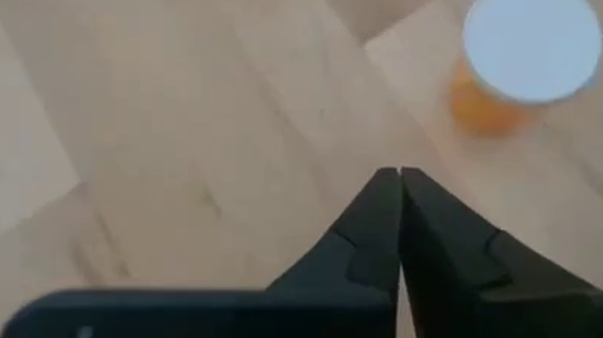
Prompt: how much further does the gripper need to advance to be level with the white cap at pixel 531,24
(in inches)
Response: Approx. 2.6 inches.

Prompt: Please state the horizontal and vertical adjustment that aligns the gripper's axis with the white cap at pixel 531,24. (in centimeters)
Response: 4.8 centimeters to the right and 2.7 centimeters up.

